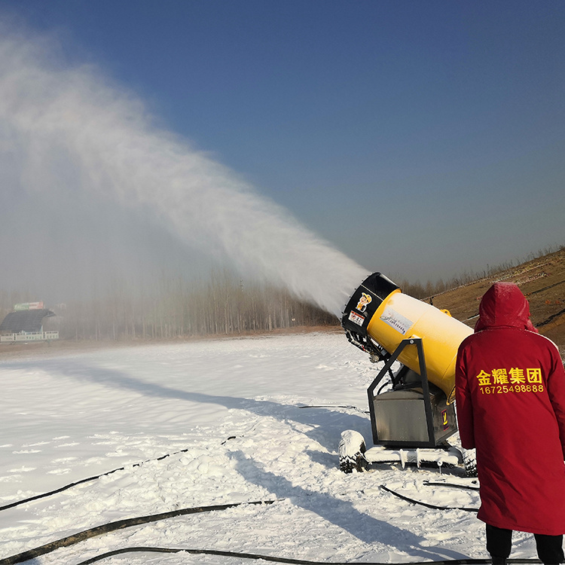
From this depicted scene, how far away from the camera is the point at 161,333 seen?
59.1m

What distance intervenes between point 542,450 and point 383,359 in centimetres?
429

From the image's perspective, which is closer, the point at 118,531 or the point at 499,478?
the point at 499,478

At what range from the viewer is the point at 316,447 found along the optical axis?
7613mm

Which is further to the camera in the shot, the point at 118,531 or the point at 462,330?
the point at 462,330

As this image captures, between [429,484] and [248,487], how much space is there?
2.23 metres

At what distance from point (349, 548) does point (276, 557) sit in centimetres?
66

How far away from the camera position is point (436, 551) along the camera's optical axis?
13.5ft

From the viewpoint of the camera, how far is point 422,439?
6309mm

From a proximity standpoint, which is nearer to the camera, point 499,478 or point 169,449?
point 499,478

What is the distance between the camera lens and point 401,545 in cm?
428

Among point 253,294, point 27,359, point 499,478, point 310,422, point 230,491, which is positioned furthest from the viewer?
point 253,294

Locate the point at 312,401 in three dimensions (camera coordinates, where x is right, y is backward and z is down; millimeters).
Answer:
(691, -11391, 2754)

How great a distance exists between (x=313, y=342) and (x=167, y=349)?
1007 centimetres

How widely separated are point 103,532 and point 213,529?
3.51 ft

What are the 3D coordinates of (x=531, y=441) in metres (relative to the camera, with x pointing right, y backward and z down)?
(1.47, -2.90, 0.94)

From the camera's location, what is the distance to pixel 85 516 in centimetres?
539

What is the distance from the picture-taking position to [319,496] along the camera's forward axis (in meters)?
5.78

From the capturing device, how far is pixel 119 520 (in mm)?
5199

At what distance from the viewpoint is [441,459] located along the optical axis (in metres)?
6.23

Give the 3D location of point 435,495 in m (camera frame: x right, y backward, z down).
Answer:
(1.73, -5.56, 2.41)

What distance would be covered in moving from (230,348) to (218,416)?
2060 centimetres

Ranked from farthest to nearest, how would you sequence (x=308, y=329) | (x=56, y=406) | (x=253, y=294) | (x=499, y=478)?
(x=253, y=294) → (x=308, y=329) → (x=56, y=406) → (x=499, y=478)
